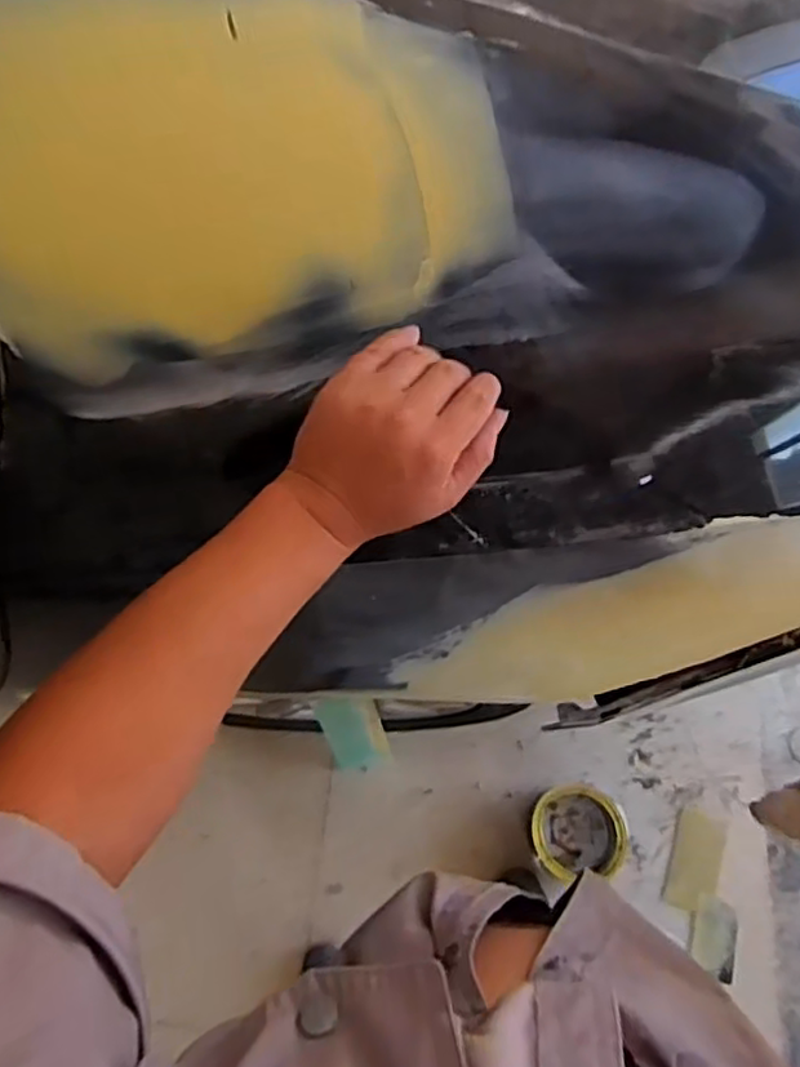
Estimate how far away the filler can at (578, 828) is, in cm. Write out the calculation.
Opposite edges: (528, 836), (629, 836)
Actual size ≈ 17.8 cm
Size in the image = 629 - 528 = 101 px
Focal length ≈ 780 px
Distance from the camera = focal length * actual size / size in the image = 780 * 17.8 / 101 = 137.5 cm
